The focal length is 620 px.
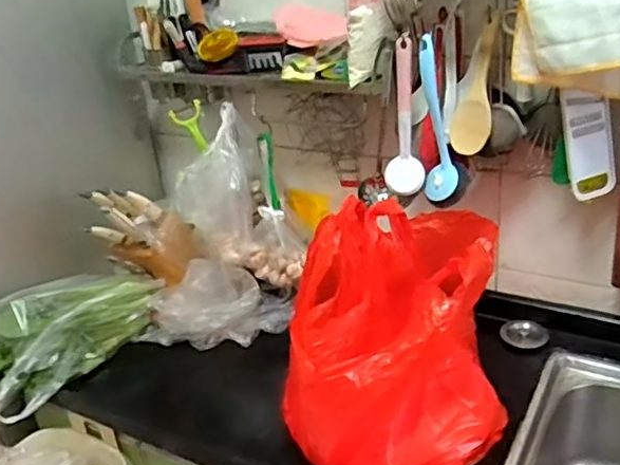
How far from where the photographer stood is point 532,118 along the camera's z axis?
107.1 centimetres

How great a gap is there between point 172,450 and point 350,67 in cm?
71.4

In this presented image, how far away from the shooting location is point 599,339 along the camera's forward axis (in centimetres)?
118.3

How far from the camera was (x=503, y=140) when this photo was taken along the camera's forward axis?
1.026m

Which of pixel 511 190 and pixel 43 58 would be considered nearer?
pixel 511 190

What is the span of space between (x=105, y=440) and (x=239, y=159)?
58.3cm

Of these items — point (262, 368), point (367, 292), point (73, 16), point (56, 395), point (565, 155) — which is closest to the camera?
point (367, 292)

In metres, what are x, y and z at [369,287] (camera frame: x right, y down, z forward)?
(0.082, 0.076, 0.842)

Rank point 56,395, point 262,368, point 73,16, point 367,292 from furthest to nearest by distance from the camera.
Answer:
1. point 73,16
2. point 262,368
3. point 56,395
4. point 367,292

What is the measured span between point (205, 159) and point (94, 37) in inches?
22.12

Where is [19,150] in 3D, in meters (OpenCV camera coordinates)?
(-0.700, -0.198, 1.567)

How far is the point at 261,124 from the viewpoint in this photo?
1242mm

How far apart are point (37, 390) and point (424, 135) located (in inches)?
32.48

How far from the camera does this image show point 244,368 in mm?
1282

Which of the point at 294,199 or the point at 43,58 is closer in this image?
the point at 294,199

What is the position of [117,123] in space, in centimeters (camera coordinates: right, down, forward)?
(-49.7, -28.5, 165.7)

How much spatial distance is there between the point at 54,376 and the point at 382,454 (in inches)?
25.06

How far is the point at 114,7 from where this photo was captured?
5.021 feet

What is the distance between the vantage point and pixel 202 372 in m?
1.371

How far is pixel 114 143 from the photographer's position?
166.6 centimetres

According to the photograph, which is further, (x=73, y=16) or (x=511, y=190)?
(x=73, y=16)

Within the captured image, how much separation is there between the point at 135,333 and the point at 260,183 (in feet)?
1.296

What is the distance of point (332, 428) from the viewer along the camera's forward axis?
844 millimetres
